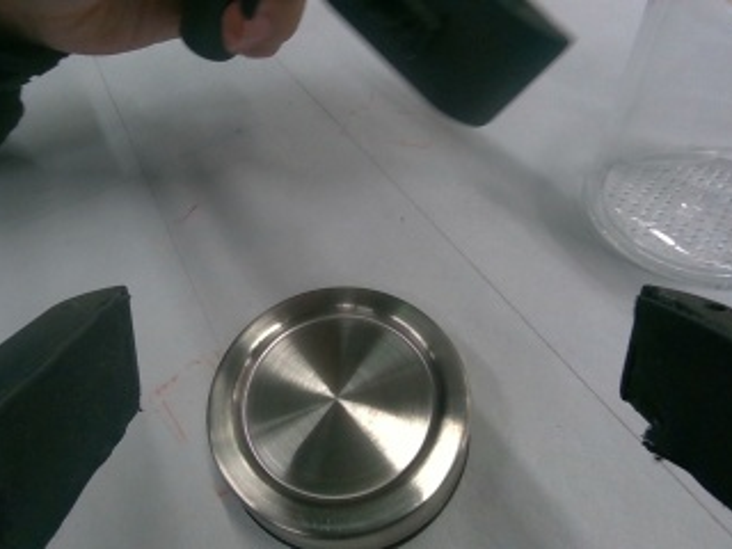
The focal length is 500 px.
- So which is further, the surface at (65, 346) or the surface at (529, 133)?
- the surface at (529, 133)
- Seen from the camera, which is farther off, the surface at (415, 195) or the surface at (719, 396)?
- the surface at (415, 195)
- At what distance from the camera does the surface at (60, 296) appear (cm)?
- ~18.8 centimetres
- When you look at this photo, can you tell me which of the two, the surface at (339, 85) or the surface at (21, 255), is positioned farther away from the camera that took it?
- the surface at (339, 85)
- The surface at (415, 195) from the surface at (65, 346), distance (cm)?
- ~15.8 centimetres
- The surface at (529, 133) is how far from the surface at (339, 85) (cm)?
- ~9.9 centimetres
